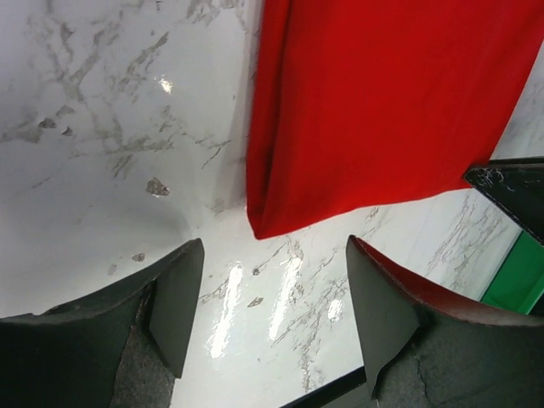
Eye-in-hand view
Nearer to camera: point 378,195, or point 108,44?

point 108,44

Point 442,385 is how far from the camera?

~6.6 centimetres

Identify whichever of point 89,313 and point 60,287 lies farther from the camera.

point 60,287

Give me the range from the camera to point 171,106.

~12.4 centimetres

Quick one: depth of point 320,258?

~22.6 centimetres

